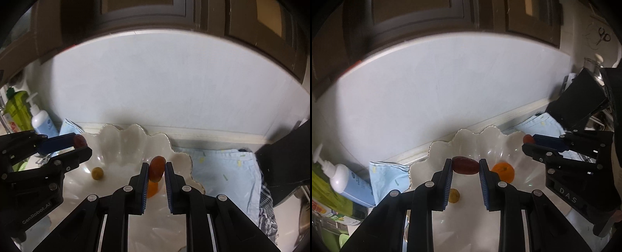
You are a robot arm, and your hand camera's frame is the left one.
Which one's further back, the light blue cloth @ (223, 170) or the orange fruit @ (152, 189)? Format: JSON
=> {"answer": "light blue cloth"}
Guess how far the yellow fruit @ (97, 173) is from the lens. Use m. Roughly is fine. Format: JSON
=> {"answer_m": 0.21}
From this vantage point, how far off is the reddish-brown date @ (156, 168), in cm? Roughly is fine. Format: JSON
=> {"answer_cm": 12}
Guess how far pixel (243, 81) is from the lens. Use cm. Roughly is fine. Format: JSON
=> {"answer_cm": 16}
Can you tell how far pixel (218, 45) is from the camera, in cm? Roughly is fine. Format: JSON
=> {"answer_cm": 12}
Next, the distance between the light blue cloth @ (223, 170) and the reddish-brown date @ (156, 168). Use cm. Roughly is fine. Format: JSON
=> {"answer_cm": 19}
